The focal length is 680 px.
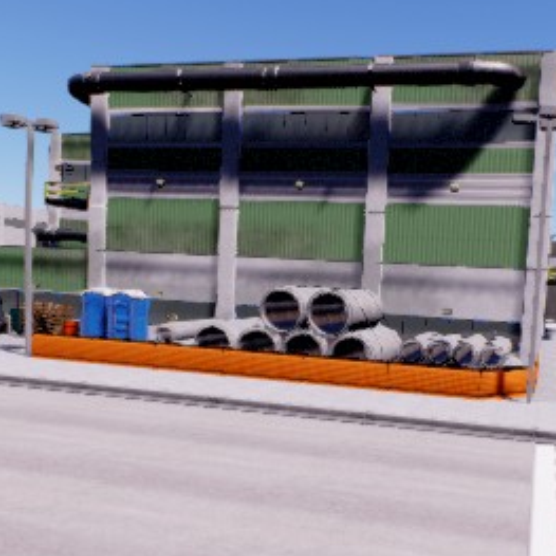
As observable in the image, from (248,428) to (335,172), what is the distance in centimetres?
1904

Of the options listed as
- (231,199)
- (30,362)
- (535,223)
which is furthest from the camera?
(231,199)

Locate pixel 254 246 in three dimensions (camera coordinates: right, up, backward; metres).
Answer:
(-1.03, 1.55, -36.50)

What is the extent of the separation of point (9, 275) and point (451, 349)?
27654mm

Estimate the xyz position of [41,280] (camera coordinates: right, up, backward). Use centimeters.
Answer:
(-1348, -33, -4158)

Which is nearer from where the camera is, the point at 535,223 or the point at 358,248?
the point at 535,223

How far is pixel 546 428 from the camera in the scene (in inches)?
730

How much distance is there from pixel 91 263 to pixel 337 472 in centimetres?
2838

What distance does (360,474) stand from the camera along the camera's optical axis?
569 inches

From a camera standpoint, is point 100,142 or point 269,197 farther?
point 100,142

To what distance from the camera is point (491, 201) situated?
31856 millimetres

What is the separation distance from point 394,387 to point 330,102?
16838 millimetres

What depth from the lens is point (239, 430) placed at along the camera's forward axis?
1853cm

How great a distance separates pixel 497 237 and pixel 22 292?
2768 cm

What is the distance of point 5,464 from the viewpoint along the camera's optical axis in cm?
1485

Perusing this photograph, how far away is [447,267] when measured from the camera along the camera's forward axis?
107 ft

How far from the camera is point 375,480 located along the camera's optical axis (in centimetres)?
1400

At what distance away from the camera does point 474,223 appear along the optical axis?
32137mm

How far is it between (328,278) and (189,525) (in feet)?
79.7

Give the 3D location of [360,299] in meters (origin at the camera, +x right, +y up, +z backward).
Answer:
(3.75, -1.00, -29.64)

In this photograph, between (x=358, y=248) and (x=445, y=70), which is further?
(x=358, y=248)

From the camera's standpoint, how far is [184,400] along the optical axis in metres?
22.3

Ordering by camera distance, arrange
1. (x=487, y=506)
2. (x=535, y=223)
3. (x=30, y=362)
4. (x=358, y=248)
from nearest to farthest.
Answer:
1. (x=487, y=506)
2. (x=30, y=362)
3. (x=535, y=223)
4. (x=358, y=248)
